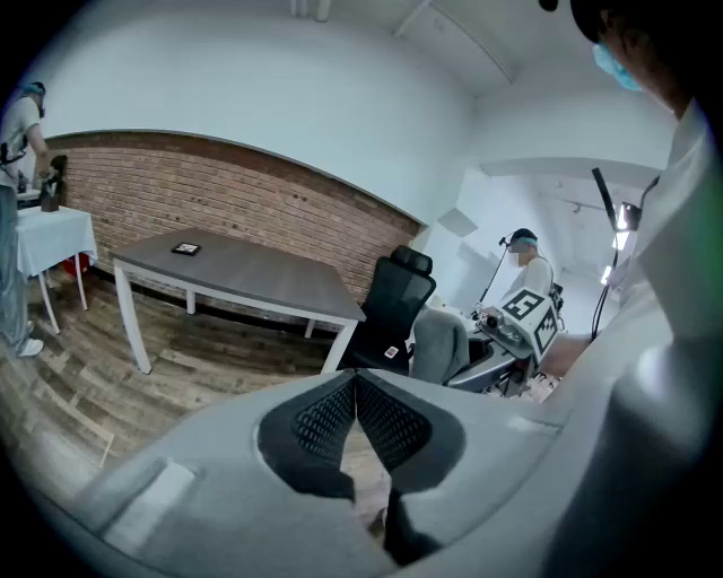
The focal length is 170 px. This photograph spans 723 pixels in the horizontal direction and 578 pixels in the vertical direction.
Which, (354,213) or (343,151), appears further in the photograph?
(354,213)

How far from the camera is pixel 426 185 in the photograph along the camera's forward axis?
53.19 inches

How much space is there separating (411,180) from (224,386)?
82.52 inches

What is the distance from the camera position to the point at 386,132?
3.539 ft

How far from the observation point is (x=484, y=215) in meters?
1.39

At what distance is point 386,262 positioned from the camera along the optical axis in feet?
4.63

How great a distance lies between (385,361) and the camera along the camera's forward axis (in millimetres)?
1098

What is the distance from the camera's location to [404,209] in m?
1.39

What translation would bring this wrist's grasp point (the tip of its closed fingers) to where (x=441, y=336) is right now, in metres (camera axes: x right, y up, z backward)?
(0.093, -0.008, -0.085)

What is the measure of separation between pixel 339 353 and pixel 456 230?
5.053 ft

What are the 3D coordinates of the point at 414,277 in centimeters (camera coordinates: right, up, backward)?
(45.6, 8.4, -138.0)

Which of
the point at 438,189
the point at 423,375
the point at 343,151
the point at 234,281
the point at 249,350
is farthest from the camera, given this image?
the point at 438,189

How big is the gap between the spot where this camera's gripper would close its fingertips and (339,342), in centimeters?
79.2

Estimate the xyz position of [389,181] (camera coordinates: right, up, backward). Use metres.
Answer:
(0.244, 0.862, -1.250)

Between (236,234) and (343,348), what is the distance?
1.20 metres

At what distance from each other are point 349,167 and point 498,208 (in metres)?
1.56

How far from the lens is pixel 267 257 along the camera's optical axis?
3.414ft

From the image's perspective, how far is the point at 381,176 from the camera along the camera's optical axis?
1.22m

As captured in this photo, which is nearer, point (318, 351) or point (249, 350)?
point (249, 350)

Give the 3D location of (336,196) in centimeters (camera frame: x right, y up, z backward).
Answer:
(-18.8, 74.3, -130.6)

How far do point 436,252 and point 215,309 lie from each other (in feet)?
7.12

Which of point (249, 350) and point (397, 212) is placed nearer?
point (249, 350)

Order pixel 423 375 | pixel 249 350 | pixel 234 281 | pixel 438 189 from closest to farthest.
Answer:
pixel 423 375, pixel 234 281, pixel 249 350, pixel 438 189

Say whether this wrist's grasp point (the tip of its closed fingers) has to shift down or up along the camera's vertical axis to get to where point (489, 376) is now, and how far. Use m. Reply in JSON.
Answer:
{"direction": "down", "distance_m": 0.060}

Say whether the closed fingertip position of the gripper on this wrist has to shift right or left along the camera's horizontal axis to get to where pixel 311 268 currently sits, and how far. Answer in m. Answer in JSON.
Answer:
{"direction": "left", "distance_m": 0.355}

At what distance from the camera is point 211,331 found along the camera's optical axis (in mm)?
1176

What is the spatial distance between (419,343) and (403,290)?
4.067 feet
